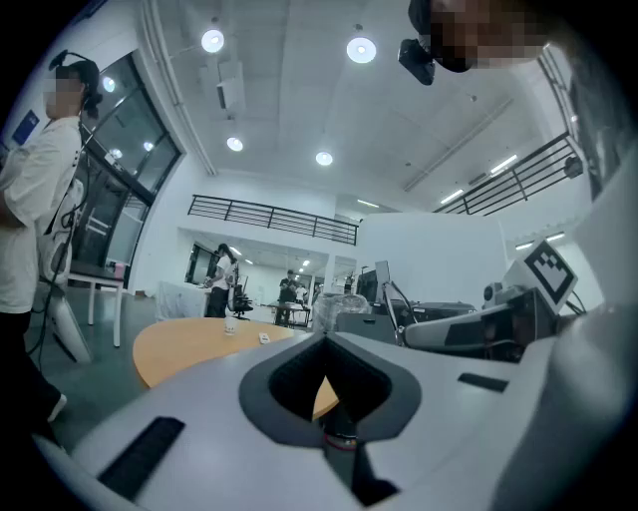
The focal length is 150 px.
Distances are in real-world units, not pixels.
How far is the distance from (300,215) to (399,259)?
10.612ft

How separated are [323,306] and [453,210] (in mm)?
6831

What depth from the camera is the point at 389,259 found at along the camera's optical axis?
9.806 ft

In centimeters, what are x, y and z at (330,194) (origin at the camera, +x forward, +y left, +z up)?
(516.3, -30.8, 222.4)

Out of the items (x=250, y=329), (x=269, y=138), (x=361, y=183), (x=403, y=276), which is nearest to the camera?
(x=250, y=329)

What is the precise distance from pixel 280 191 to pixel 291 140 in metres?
1.678

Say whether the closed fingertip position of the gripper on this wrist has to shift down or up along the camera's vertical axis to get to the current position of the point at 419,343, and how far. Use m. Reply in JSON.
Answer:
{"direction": "down", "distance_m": 0.031}

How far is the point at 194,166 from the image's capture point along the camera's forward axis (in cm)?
366.0

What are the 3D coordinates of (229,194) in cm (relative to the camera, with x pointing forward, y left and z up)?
(441.4, 310.7, 209.4)

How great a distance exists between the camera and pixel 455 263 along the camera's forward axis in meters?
1.657

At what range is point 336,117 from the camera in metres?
3.193

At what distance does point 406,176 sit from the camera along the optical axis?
473.2 cm

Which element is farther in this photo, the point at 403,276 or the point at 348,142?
the point at 348,142

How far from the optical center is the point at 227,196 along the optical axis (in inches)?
172.54

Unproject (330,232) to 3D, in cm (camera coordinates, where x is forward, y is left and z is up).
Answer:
(473.4, -27.3, 76.4)

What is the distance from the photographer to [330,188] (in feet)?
16.838

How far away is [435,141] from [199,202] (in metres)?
7.742

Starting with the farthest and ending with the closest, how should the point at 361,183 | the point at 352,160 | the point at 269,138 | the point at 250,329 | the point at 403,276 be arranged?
the point at 361,183, the point at 352,160, the point at 269,138, the point at 403,276, the point at 250,329

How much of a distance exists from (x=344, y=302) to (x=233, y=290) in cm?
173.7

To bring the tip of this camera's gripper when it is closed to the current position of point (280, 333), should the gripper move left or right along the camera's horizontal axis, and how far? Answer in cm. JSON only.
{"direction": "left", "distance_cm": 28.5}

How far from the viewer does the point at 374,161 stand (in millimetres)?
4390

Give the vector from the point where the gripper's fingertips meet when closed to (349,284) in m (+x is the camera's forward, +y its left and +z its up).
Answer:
(1.817, -0.351, -0.325)

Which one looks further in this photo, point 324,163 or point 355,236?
point 355,236

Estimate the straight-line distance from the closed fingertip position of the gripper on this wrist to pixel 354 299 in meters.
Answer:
1.554

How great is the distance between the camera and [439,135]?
299.3 centimetres

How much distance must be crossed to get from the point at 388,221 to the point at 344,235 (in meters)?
1.748

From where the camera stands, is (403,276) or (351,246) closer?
(403,276)
